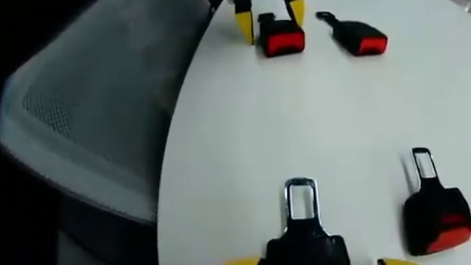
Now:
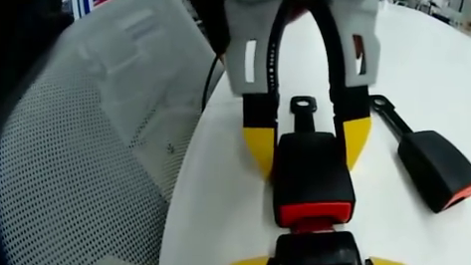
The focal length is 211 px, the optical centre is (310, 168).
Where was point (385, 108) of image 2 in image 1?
[327, 16]
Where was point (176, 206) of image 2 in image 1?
[193, 68]
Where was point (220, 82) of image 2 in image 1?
[214, 16]
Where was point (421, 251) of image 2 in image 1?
[347, 71]
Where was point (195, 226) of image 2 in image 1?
[207, 72]
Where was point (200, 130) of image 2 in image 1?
[205, 37]
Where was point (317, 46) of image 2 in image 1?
out of view
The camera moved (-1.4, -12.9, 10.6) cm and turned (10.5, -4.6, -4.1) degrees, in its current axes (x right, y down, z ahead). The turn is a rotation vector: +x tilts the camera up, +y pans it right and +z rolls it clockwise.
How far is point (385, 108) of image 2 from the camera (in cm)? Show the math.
In image 1: (327, 16)
Lens distortion: too large to triangulate
Estimated depth ≈ 22.3 cm
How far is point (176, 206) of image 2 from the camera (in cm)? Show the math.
In image 1: (193, 68)
Lens distortion: too large to triangulate
Estimated depth ≈ 14.8 cm
